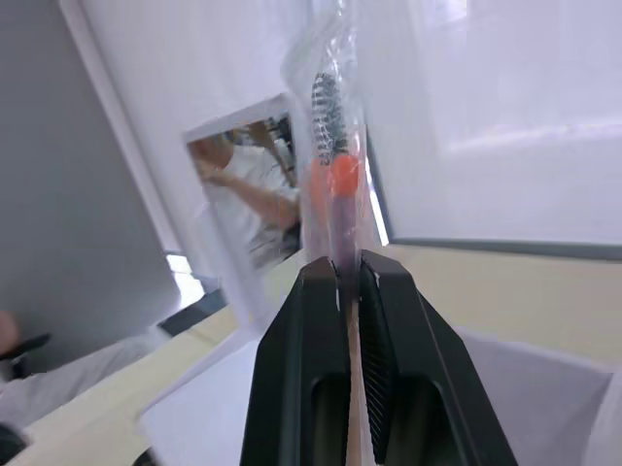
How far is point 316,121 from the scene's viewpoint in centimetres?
10.8

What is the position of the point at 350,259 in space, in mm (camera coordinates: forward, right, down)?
(89, 9, 7)

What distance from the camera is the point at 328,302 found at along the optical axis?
69mm

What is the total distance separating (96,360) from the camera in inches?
41.68

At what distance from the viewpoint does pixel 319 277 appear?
0.077 metres

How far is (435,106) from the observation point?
73.0cm

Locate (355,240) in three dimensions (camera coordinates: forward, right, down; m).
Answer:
(0.092, 0.011, 0.002)

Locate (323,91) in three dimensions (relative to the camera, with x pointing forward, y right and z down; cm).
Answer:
(10.8, 0.4, -3.9)

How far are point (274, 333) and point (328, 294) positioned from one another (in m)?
0.012

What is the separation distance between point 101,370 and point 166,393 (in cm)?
88.4

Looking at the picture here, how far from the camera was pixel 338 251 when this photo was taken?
0.091 m

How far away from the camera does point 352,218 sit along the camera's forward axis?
3.66 inches

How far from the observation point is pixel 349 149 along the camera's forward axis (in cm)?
9.8

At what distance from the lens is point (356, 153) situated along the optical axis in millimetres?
97
